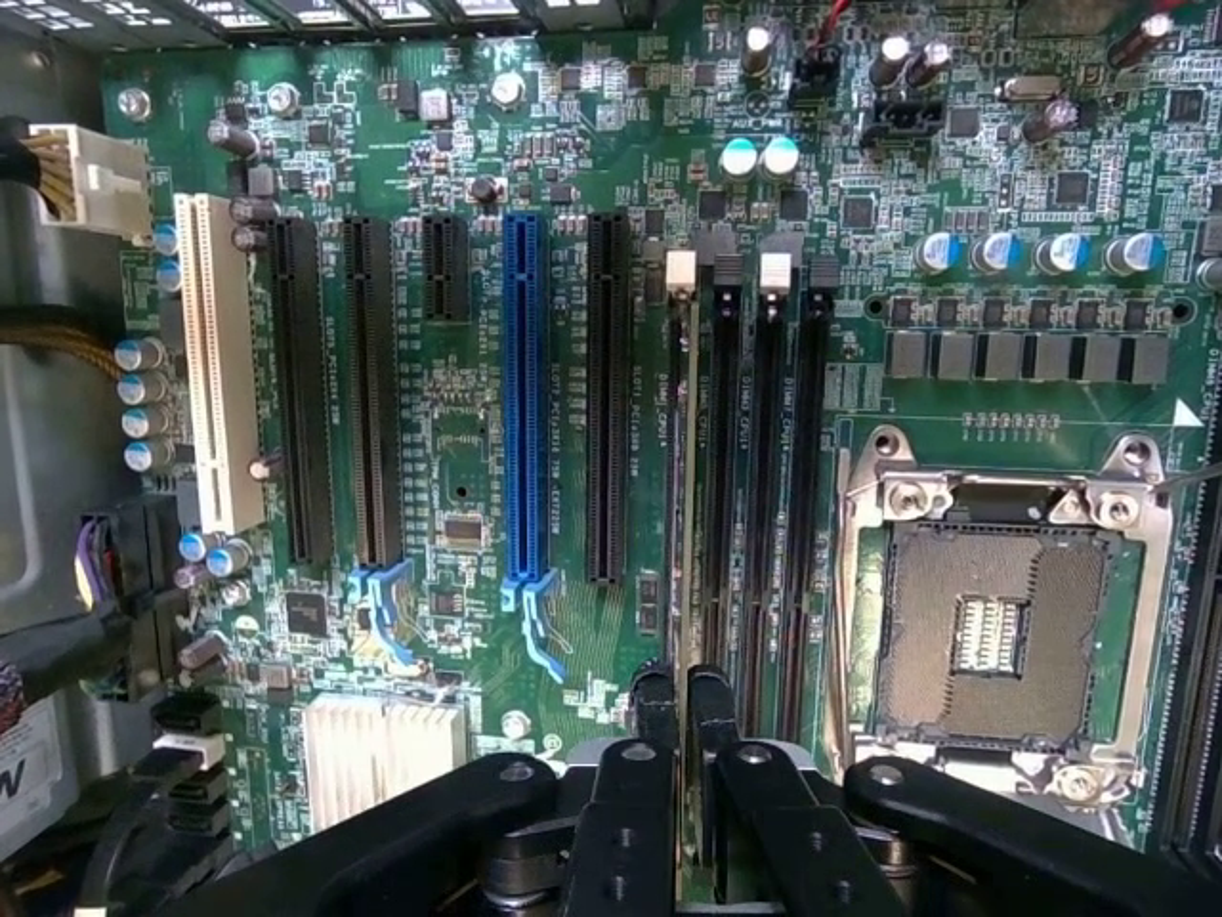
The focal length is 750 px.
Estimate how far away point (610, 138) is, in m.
0.179
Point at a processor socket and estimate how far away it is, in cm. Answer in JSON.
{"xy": [993, 629], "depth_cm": 18.4}
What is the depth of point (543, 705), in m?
0.208
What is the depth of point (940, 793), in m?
0.096
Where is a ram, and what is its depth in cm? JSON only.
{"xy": [676, 478], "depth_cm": 18.9}
